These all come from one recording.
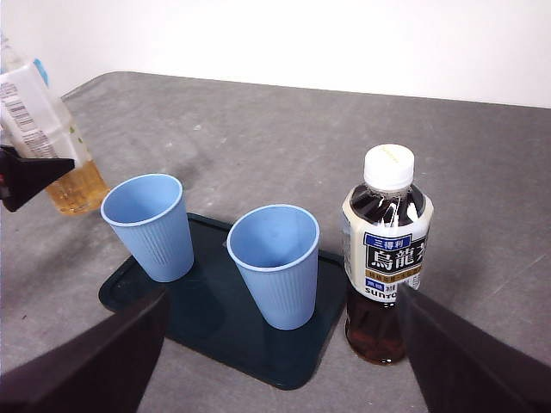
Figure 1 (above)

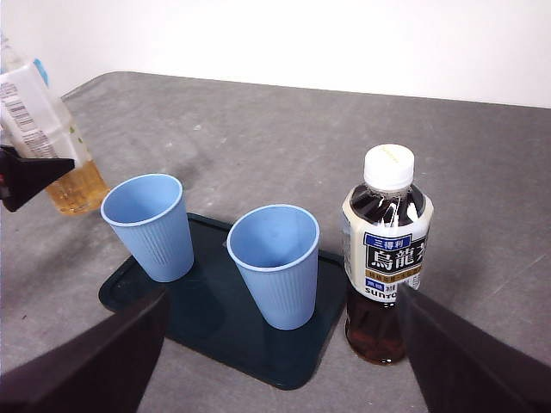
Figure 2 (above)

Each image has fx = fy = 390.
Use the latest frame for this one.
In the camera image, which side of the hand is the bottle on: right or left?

Right.

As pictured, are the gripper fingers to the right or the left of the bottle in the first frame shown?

Left.

